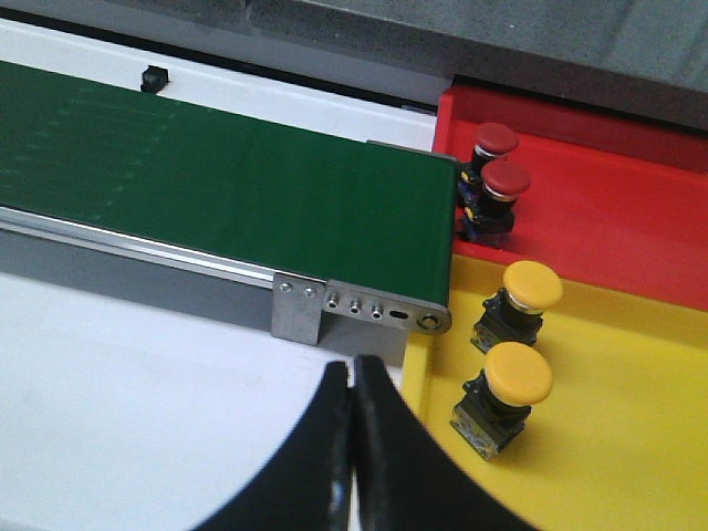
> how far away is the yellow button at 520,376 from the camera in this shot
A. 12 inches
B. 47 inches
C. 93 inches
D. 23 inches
A.
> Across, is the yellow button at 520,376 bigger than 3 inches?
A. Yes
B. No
B.
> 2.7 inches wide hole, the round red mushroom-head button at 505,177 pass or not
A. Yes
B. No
A.
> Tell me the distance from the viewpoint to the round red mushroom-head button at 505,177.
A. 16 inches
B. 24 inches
A.
